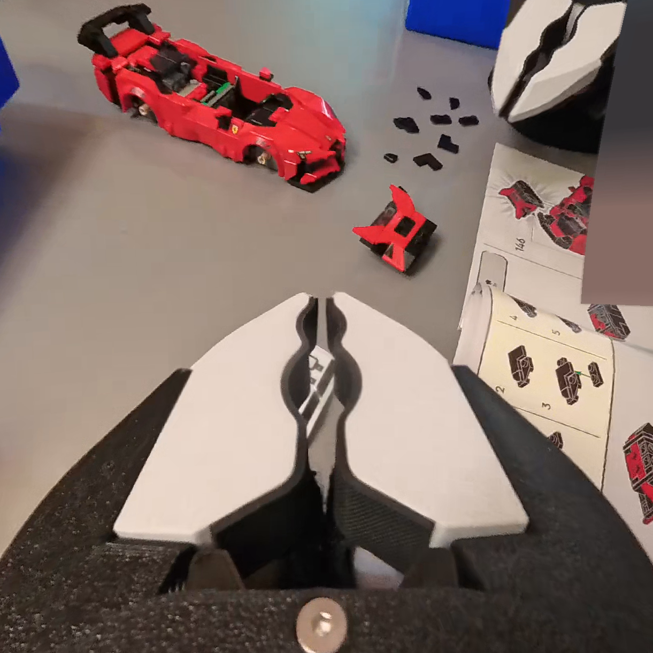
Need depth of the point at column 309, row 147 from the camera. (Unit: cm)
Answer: Around 27.2 centimeters.
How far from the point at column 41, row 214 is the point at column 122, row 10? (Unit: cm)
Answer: Roughly 15.6 centimeters in a straight line.
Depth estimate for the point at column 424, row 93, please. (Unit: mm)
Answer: Estimated at 370 millimeters.
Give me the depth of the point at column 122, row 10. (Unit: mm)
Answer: It's roughly 285 millimeters from the lens.
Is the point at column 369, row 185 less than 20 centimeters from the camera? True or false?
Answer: false
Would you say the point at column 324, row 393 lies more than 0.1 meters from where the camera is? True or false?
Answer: true
